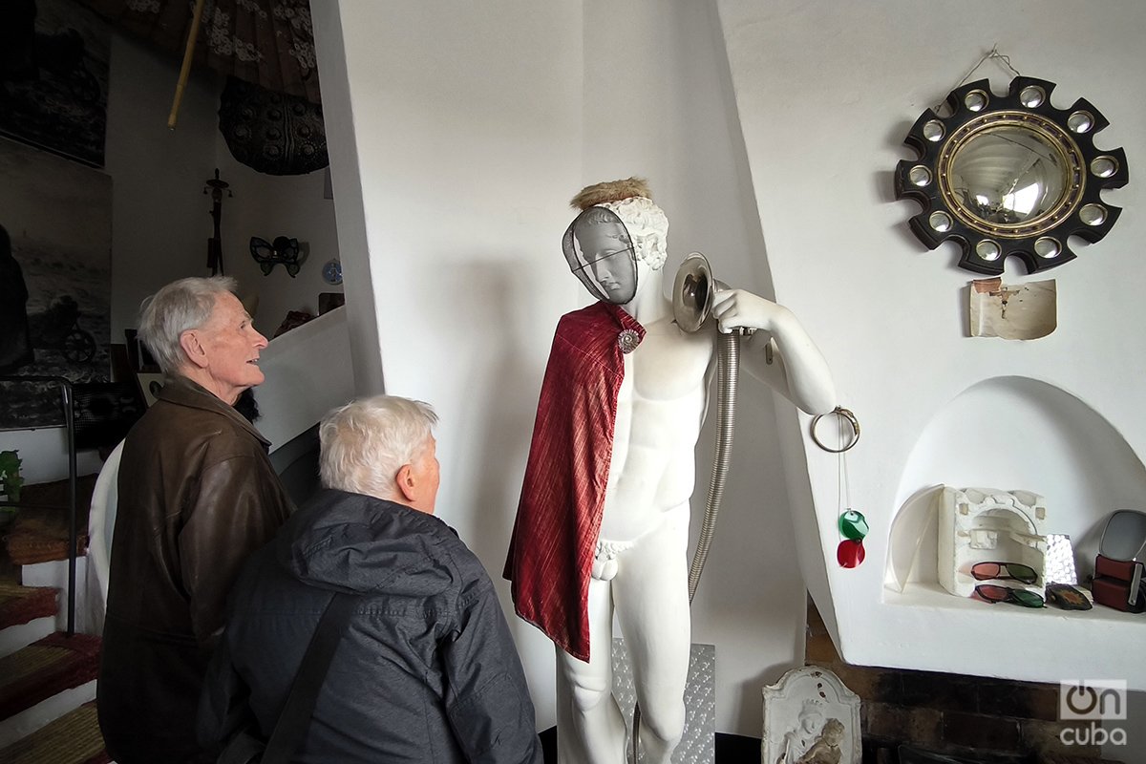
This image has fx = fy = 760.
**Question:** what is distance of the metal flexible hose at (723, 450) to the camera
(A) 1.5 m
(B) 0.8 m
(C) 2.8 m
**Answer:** (A)

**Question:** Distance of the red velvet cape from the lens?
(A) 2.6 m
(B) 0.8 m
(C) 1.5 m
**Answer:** (C)

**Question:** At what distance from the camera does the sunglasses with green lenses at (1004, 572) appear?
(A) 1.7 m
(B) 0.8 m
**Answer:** (A)

